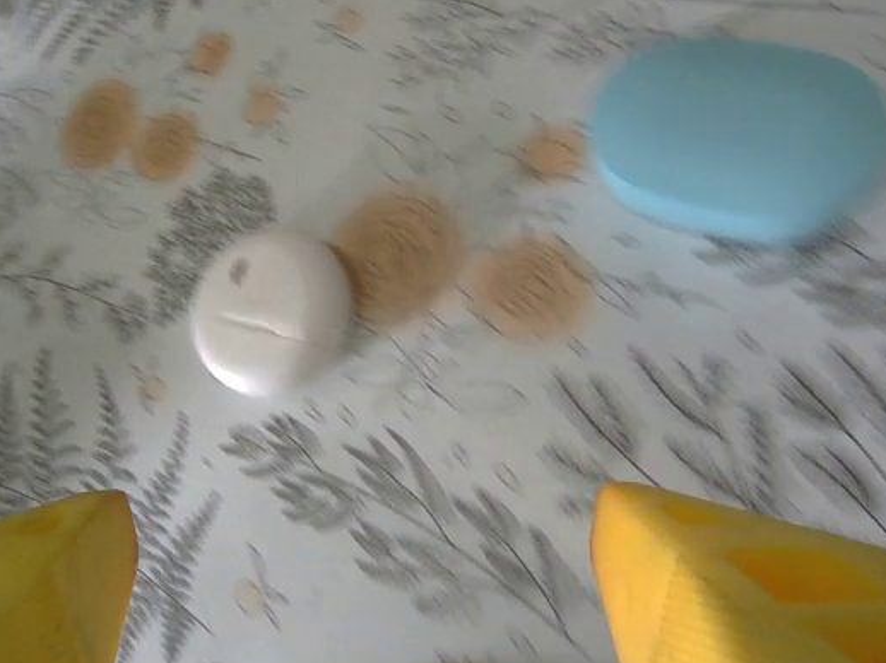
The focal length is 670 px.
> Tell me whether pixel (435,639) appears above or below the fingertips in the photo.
below
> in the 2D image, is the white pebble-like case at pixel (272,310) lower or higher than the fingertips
higher
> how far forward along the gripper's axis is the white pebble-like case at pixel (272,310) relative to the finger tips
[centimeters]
9.3 cm
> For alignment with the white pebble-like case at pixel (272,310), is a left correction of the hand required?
yes
